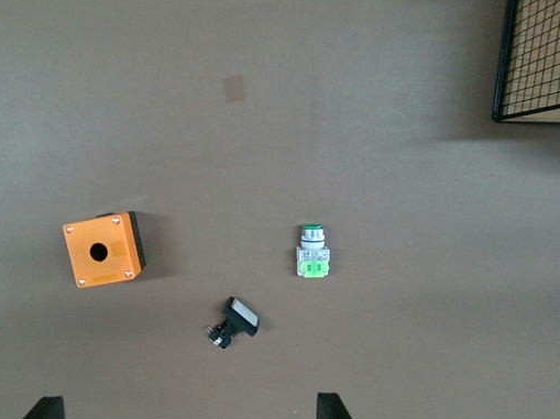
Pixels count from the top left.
The way the small black-and-white button seen at (234,320) must go, vertically in the frame, to land at the green-and-white switch seen at (310,251) is up.
Looking at the small black-and-white button seen at (234,320), you'd find the gripper off to the left in this shot.
On the horizontal axis of the image, the green-and-white switch seen at (310,251) is positioned relative to the gripper on the right.
